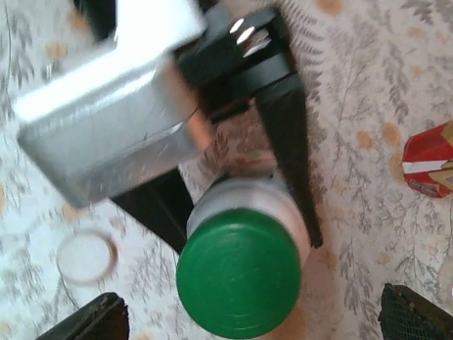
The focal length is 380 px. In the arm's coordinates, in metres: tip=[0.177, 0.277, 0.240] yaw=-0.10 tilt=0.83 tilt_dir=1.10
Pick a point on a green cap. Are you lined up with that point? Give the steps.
Green cap: pixel (238, 272)
Going straight down, the gripper lands at: (227, 304)
Gap right in the picture ≈ 0.002 m
Gap up in the picture ≈ 0.009 m
Picture right, in the arm's axes = (cos(yaw), sin(yaw)) = (cos(-0.10), sin(-0.10)) = (0.995, -0.100)
Picture up, in the arm's axes = (-sin(yaw), cos(yaw)) = (0.100, 0.995)
Move = gap right × picture right + gap up × picture up = 0.002 × (0.995, -0.100) + 0.009 × (0.100, 0.995) = (0.003, 0.009) m
Target = tip + move = (0.177, 0.277) + (0.003, 0.009) = (0.180, 0.286) m
Length of the move = √(0.003² + 0.009²) = 0.009 m
Lined up (within 0.02 m)? 0.009 < 0.02, so yes
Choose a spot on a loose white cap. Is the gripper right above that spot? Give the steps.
Loose white cap: pixel (87, 257)
Going straight down, the gripper lands at: (227, 304)
Gap right in the picture ≈ -0.046 m
Gap up in the picture ≈ 0.031 m
Picture right, in the arm's axes = (cos(yaw), sin(yaw)) = (cos(-0.10), sin(-0.10)) = (0.995, -0.100)
Picture up, in the arm's axes = (-sin(yaw), cos(yaw)) = (0.100, 0.995)
Move = gap right × picture right + gap up × picture up = -0.046 × (0.995, -0.100) + 0.031 × (0.100, 0.995) = (-0.043, 0.035) m
Target = tip + move = (0.177, 0.277) + (-0.043, 0.035) = (0.134, 0.312) m
Length of the move = √((-0.043)² + 0.035²) = 0.055 m
Lined up (within 0.02 m)? 0.055 ≥ 0.02, so no
